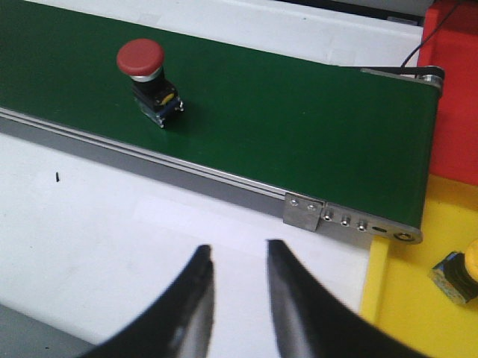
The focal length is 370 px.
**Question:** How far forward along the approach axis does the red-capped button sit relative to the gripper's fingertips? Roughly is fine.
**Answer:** 0.21 m

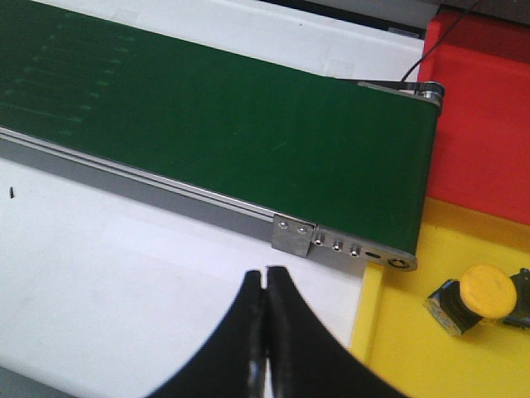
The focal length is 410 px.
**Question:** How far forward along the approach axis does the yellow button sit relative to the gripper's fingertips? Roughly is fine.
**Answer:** 0.15 m

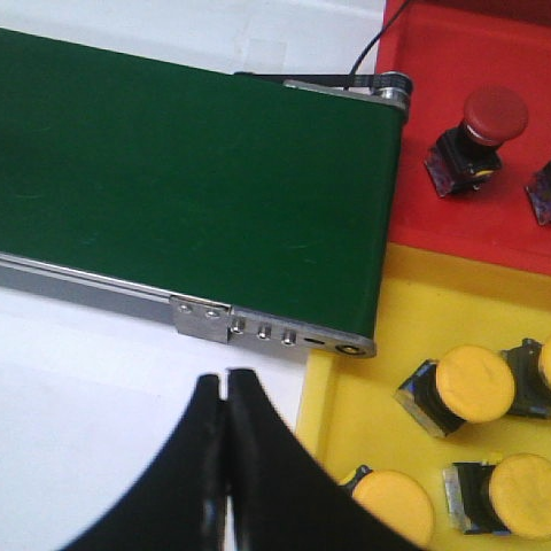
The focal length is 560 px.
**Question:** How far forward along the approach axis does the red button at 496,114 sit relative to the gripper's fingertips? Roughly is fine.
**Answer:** 0.25 m

